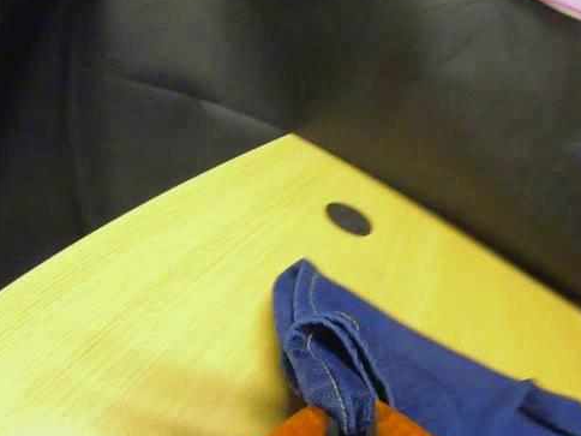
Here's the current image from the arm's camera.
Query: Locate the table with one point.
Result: (96, 376)
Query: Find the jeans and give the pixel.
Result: (504, 424)
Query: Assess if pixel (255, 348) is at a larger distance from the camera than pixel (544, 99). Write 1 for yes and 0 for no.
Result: 0
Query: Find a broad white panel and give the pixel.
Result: Not in the image.
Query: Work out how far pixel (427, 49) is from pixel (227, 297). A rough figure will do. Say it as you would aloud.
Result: Thirty-six centimetres.
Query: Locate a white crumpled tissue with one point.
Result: No white crumpled tissue in this image.
